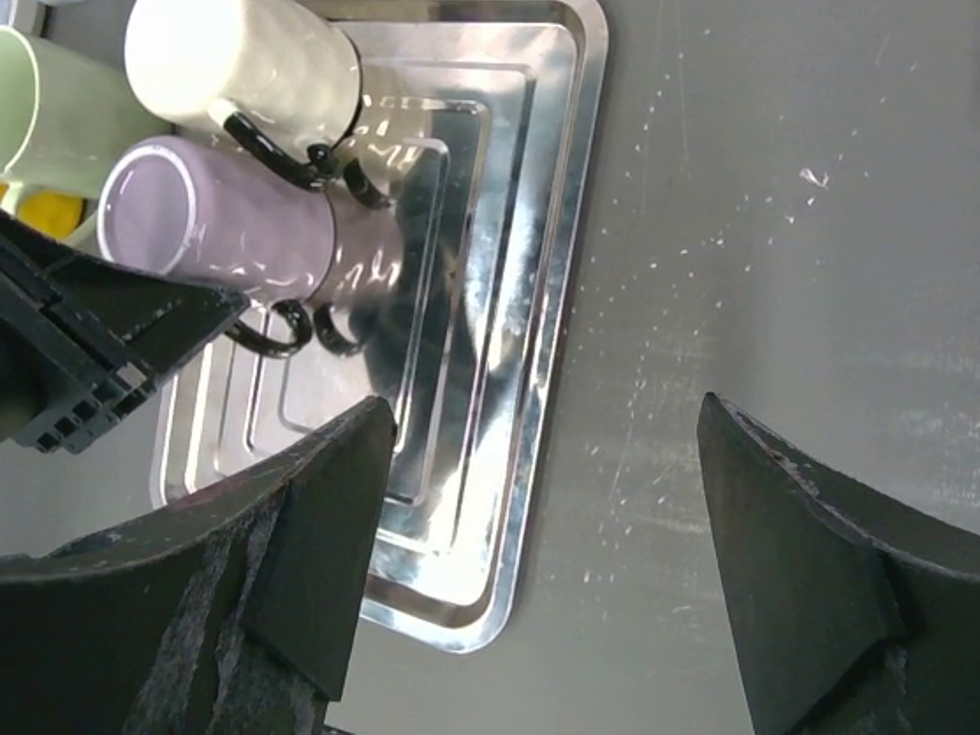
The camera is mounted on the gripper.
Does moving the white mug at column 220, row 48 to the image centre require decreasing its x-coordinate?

No

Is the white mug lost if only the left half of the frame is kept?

No

